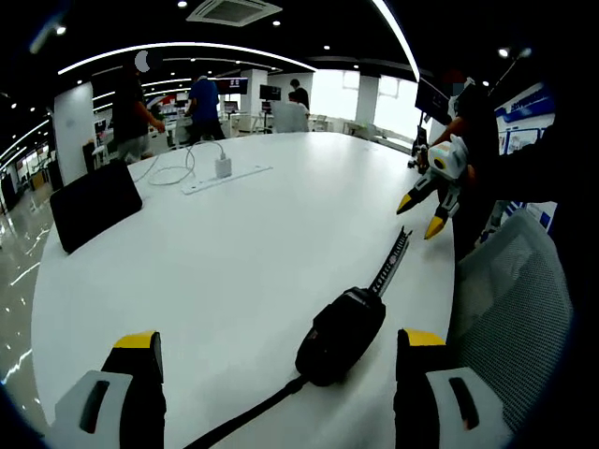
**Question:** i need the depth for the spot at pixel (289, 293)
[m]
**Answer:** 0.239 metres

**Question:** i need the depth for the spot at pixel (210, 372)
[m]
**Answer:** 0.149 metres

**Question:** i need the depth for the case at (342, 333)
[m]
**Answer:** 0.121 metres

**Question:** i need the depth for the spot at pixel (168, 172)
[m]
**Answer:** 0.563 metres

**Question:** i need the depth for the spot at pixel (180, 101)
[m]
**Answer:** 4.803 metres

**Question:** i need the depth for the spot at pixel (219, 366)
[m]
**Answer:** 0.156 metres

